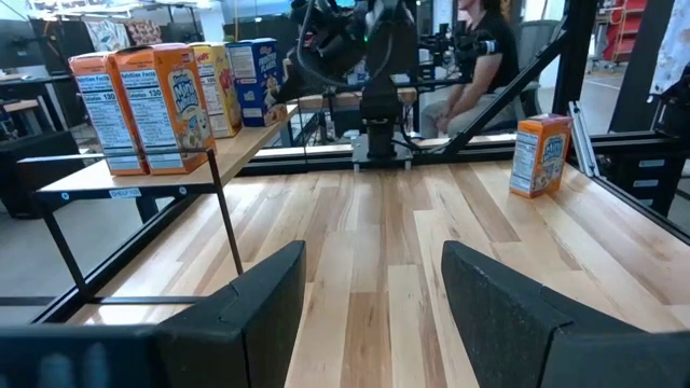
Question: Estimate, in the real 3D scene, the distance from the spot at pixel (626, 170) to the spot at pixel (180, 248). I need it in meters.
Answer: 0.848 m.

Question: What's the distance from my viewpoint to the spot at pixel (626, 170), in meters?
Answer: 0.704 m.

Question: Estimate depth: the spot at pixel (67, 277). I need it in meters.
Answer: 1.969 m.

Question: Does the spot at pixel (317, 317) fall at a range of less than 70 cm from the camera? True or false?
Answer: True.

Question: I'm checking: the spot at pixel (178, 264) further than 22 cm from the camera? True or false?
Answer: True.

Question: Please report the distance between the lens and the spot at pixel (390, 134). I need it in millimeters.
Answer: 728 mm.

